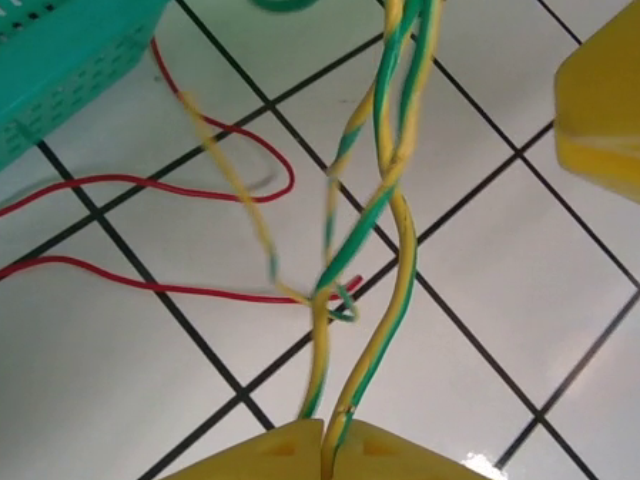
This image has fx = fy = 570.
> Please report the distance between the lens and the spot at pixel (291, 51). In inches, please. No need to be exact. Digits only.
12
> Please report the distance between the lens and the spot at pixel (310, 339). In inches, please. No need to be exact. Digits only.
10
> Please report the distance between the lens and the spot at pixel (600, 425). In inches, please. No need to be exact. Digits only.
11
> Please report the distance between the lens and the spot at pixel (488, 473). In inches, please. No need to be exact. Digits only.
10
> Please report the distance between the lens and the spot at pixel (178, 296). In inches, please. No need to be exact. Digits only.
10
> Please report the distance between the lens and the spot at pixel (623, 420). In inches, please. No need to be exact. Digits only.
11
